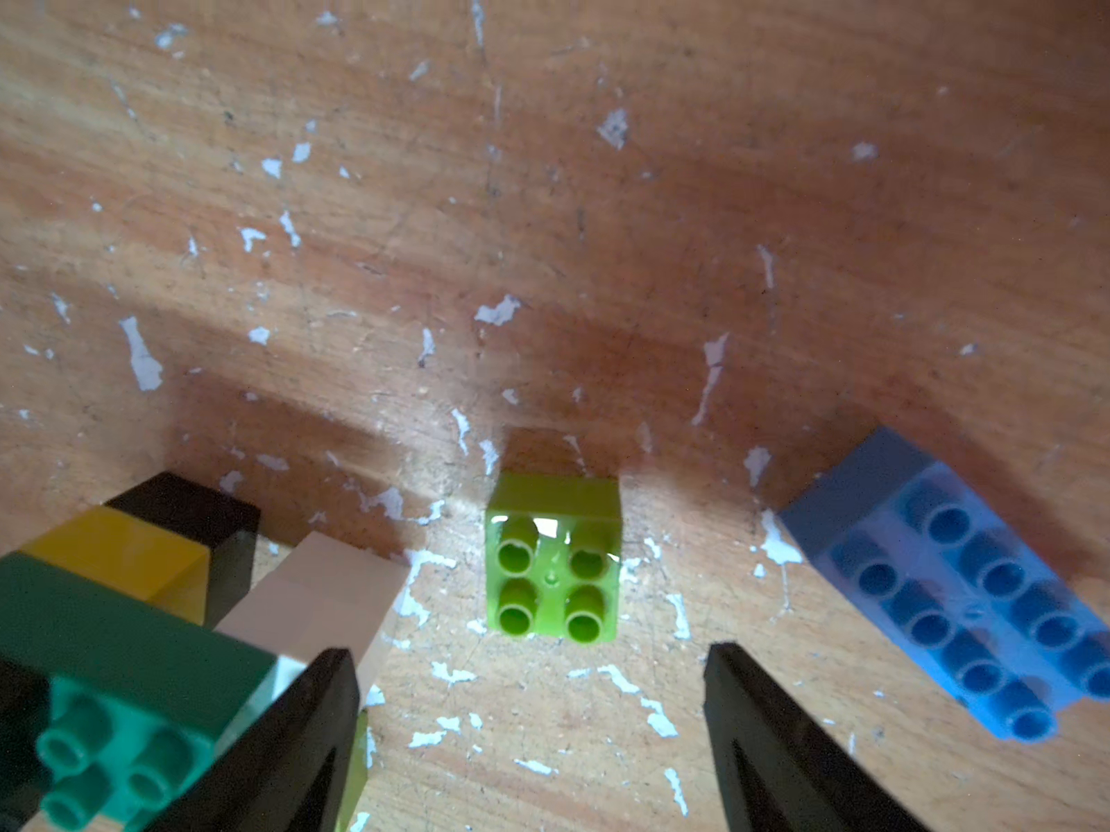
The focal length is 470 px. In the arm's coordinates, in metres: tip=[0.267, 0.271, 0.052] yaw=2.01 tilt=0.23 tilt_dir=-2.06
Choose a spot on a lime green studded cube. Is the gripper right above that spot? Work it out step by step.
Lime green studded cube: at (551, 518)
Where the gripper would land: (541, 614)
Offset right in the image ≈ 0.001 m
Offset up in the image ≈ 0.024 m
Image right, in the arm's axes = (cos(yaw), sin(yaw)) = (cos(2.01), sin(2.01)) = (-0.425, 0.905)
Image up, in the arm's axes = (-sin(yaw), cos(yaw)) = (-0.905, -0.425)
Move = offset right · image right + offset up · image up = 0.001 · (-0.425, 0.905) + 0.024 · (-0.905, -0.425) = (-0.022, -0.009) m
Goal = tip + move = (0.267, 0.271) + (-0.022, -0.009) = (0.245, 0.262) m
Distance to move = √((-0.022)² + (-0.009)²) = 0.024 m
Lined up (within 0.02 m)? 0.024 ≥ 0.02, so no
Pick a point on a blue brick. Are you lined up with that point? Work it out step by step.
Blue brick: at (893, 527)
Where the gripper would land: (541, 614)
Offset right in the image ≈ 0.073 m
Offset up in the image ≈ 0.026 m
Image right, in the arm's axes = (cos(yaw), sin(yaw)) = (cos(2.01), sin(2.01)) = (-0.425, 0.905)
Image up, in the arm's axes = (-sin(yaw), cos(yaw)) = (-0.905, -0.425)
Move = offset right · image right + offset up · image up = 0.073 · (-0.425, 0.905) + 0.026 · (-0.905, -0.425) = (-0.055, 0.055) m
Goal = tip + move = (0.267, 0.271) + (-0.055, 0.055) = (0.212, 0.326) m
Distance to move = √((-0.055)² + 0.055²) = 0.078 m
Lined up (within 0.02 m)? 0.078 ≥ 0.02, so no
